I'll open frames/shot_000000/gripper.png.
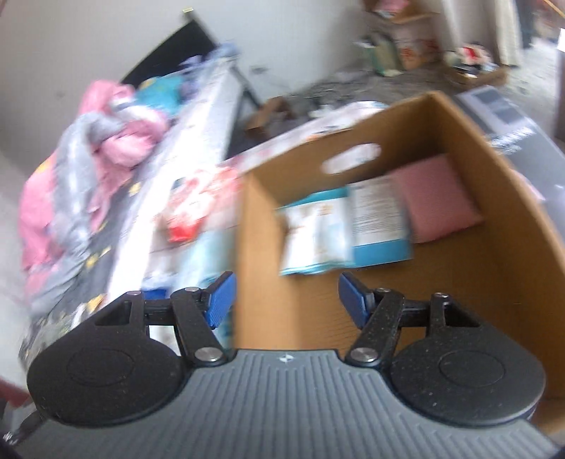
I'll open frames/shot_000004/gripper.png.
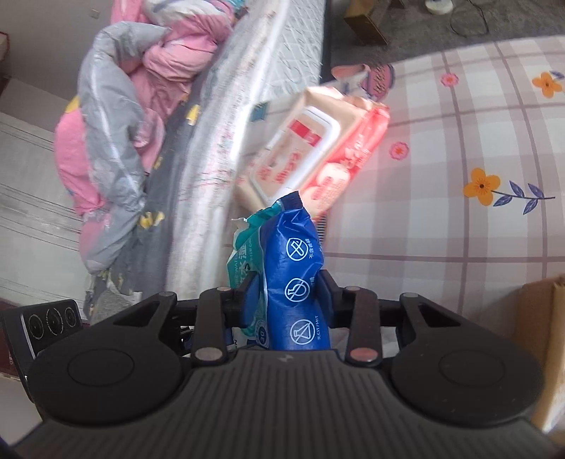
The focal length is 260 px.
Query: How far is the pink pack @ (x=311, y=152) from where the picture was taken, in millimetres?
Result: 262 mm
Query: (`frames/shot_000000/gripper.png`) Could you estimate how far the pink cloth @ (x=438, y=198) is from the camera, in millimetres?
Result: 276 mm
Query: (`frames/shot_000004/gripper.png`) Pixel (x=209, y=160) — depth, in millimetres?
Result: 423 mm
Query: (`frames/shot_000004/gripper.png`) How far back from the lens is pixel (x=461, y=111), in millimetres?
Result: 208 mm
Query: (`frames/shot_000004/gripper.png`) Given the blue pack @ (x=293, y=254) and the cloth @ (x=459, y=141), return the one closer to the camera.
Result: the blue pack
